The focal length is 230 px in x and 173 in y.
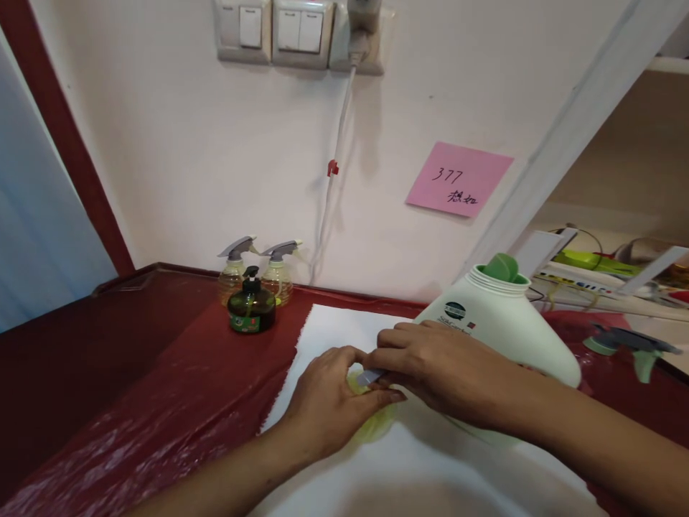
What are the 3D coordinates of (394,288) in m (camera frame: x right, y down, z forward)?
(0.120, 0.098, 0.570)

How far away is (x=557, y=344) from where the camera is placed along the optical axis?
24.3cm

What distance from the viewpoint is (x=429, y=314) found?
0.315 meters

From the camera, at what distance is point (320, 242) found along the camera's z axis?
1.665ft

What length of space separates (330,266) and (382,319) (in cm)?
19.6

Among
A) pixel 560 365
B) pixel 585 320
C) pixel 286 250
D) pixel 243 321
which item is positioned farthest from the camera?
pixel 585 320

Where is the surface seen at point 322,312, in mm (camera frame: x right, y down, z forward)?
(-51, 157, 495)

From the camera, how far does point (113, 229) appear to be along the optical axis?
524 mm

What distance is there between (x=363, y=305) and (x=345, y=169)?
15.16 inches

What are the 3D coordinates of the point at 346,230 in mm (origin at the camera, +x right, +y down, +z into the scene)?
(2, -80, 489)

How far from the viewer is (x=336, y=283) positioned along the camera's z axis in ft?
1.878

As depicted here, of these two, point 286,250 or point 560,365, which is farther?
point 286,250

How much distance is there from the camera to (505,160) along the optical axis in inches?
16.01

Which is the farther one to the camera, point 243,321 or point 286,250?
point 286,250

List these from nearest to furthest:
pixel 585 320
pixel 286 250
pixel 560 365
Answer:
pixel 560 365 → pixel 286 250 → pixel 585 320

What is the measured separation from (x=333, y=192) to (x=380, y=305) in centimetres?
35.7

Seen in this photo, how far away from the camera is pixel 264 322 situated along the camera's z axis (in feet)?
1.350

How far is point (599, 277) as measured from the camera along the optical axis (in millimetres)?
689

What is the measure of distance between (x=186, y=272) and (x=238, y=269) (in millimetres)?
257

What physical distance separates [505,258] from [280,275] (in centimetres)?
37.6

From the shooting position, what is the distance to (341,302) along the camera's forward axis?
1.739 feet

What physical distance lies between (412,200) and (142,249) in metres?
0.686
